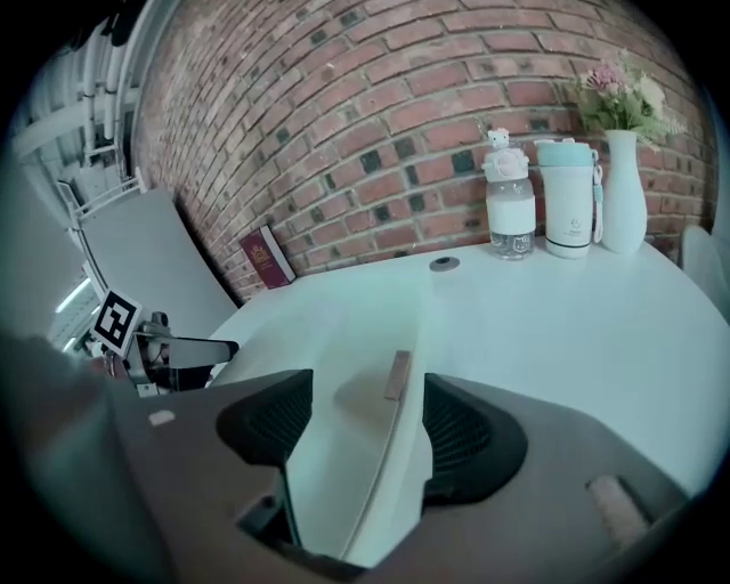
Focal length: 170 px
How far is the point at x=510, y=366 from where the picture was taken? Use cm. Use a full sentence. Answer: Relative to the camera, the point at x=510, y=366 sits at a depth of 12.0 centimeters.
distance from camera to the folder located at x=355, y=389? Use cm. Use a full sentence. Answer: The camera is separated from the folder located at x=355, y=389 by 16.8 centimeters.
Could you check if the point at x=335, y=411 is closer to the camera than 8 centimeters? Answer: No.
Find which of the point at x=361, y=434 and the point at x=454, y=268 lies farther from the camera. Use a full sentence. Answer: As for the point at x=361, y=434 and the point at x=454, y=268, the farther away is the point at x=454, y=268.
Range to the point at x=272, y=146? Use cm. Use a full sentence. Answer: The distance from the camera to the point at x=272, y=146 comes out to 34.5 centimeters.
